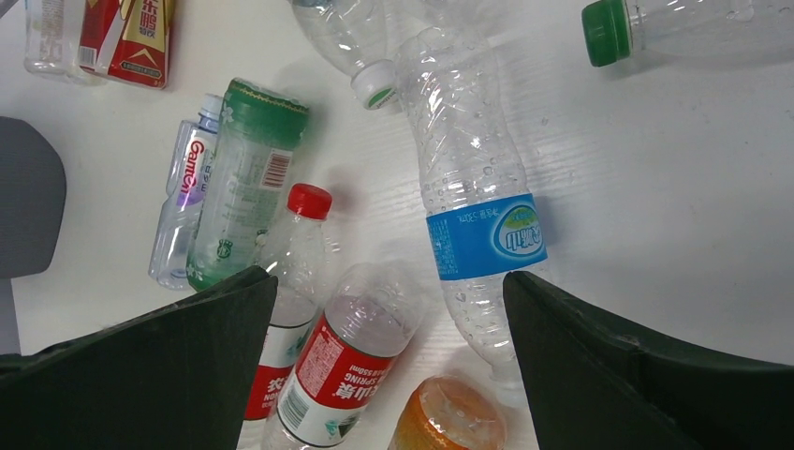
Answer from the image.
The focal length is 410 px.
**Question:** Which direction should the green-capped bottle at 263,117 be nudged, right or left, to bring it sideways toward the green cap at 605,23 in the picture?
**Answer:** right

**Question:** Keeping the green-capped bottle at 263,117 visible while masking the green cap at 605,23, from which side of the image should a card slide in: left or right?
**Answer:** right

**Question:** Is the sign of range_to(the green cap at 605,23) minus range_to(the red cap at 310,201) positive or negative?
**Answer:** negative

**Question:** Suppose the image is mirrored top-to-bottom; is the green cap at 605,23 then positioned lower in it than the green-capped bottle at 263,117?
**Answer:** yes

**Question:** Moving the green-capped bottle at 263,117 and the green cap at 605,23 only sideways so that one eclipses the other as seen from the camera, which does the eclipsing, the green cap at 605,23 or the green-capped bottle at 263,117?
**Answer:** the green cap

